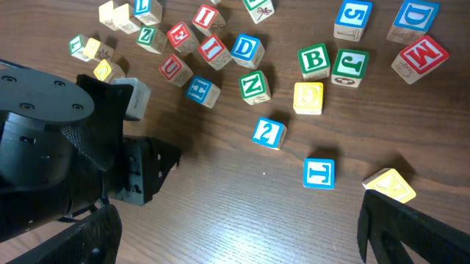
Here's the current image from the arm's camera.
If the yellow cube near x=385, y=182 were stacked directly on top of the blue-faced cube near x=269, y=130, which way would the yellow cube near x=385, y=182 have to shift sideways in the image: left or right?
left

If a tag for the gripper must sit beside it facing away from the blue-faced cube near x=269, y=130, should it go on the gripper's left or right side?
left

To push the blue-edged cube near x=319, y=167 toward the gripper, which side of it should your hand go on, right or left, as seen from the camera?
right

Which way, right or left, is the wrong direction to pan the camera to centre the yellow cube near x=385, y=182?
left

